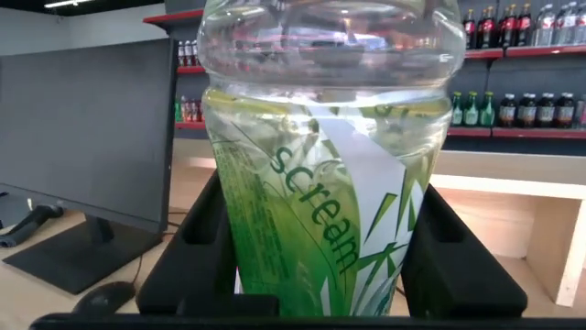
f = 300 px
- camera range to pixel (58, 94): 19 inches.
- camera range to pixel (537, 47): 61 inches.
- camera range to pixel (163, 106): 15 inches.
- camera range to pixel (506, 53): 63 inches.
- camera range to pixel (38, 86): 21 inches.
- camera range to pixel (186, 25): 94 inches.
